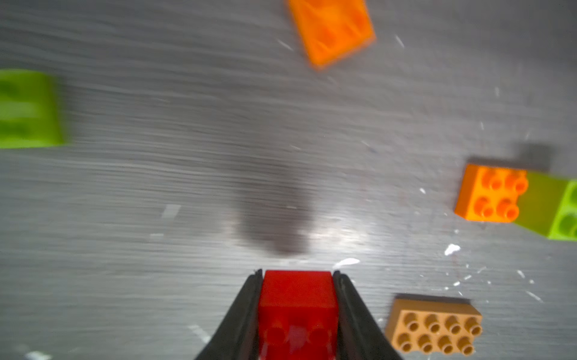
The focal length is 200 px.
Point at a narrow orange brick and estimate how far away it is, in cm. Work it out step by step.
Position in the image: (491, 186)
Edge pixels: (488, 221), (495, 167)
Size in the image = √((495 - 488)² + (221 - 167)²) = 54 px
Real size ≈ 3.1 cm
Distance from the camera = focal length × real size / size in the image = 200 × 3.1 / 54 = 11.5 cm
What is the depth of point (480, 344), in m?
0.16
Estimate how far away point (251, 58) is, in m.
0.10
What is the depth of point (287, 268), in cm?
12.7
